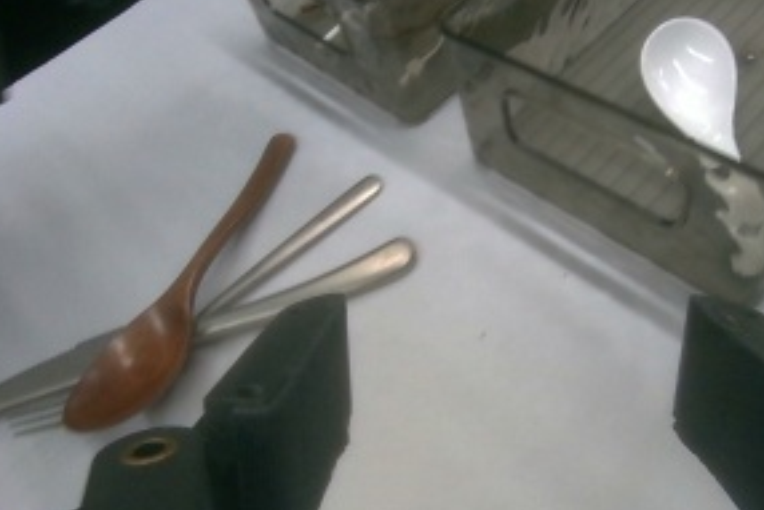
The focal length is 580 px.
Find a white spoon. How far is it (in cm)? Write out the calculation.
Position in the image: (687, 65)
Opposite edges: (648, 90), (736, 87)
Size in the image = √((736 − 648)² + (90 − 87)²) = 88 px
Physical size ≈ 3.9 cm
Distance from the camera = focal length × physical size / size in the image = 580 × 3.9 / 88 = 25.7 cm
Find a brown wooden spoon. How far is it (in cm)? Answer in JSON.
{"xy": [134, 369], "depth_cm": 23.7}
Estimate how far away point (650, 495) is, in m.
0.20
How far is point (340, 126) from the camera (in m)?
0.32
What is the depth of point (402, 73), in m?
0.29
